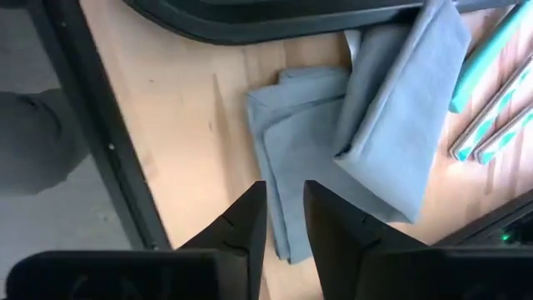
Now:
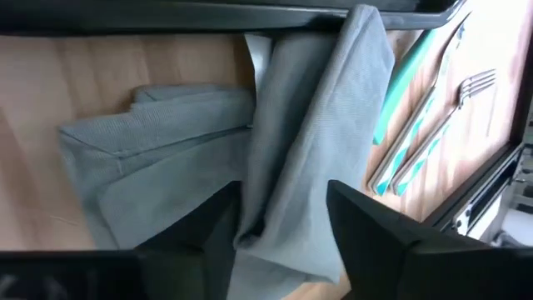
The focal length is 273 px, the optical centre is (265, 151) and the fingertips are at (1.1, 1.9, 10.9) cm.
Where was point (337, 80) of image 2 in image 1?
[410, 57]
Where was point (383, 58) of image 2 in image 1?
[457, 37]
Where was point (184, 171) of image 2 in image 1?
[308, 122]
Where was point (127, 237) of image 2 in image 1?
[275, 159]
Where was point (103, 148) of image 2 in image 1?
[266, 105]
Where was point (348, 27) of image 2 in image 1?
[420, 17]
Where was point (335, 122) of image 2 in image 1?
[408, 88]
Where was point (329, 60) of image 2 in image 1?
[403, 43]
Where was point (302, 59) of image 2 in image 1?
[384, 44]
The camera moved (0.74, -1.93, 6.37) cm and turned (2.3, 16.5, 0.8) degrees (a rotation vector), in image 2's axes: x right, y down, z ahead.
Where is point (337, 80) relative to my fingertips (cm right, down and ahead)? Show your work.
Same point in image 1: (410, 57)
Lens distortion: small, but the shift is too small to rely on once the turn is undone
Estimated depth ≈ 12.0 cm
Right of the camera = (x - centre x) × depth / focal length = (337 - 265) × 12.0 / 273 = 3.2 cm
Down from the camera = (y - centre y) × depth / focal length = (80 - 151) × 12.0 / 273 = -3.1 cm
From the fingertips = (right, down, depth) - fingertips = (3.2, -3.1, 12.0) - (1.1, 1.9, 10.9) = (2.1, -5.0, 1.1) cm
Between the fingers? no
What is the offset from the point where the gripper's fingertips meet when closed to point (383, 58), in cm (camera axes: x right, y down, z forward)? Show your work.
Same point in image 1: (457, 37)
Lens distortion: small, but the shift is too small to rely on once the turn is undone
Estimated depth ≈ 13.9 cm
Right of the camera = (x - centre x) × depth / focal length = (383 - 265) × 13.9 / 273 = 6.0 cm
Down from the camera = (y - centre y) × depth / focal length = (58 - 151) × 13.9 / 273 = -4.7 cm
From the fingertips = (right, down, depth) - fingertips = (6.0, -4.7, 13.9) - (1.1, 1.9, 10.9) = (4.9, -6.6, 3.0) cm
Between the fingers? no
